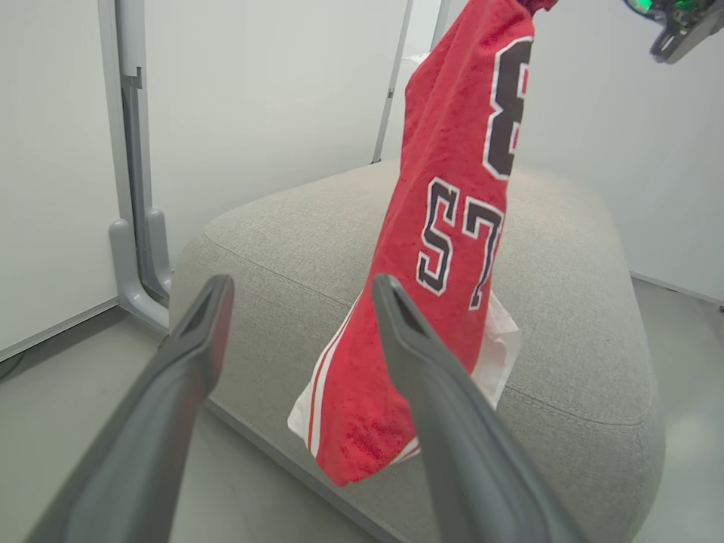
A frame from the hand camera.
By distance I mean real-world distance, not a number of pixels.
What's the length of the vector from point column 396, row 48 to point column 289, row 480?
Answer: Approx. 1382 mm
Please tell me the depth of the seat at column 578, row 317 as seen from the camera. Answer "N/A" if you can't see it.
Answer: Approx. 386 mm
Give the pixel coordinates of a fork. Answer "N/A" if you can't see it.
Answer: N/A
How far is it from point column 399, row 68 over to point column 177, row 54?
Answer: Approx. 973 mm
